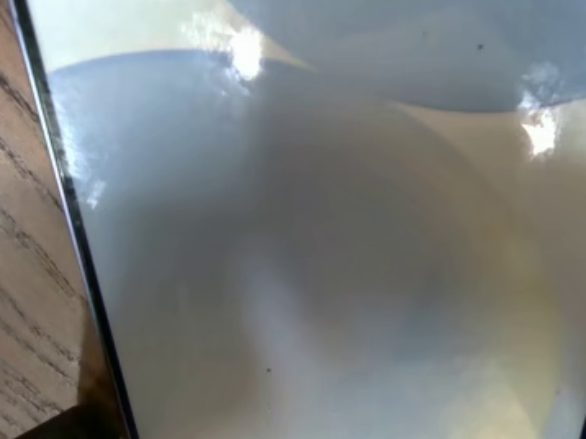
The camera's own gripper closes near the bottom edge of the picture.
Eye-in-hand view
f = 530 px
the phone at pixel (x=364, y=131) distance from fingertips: 5.5 centimeters.
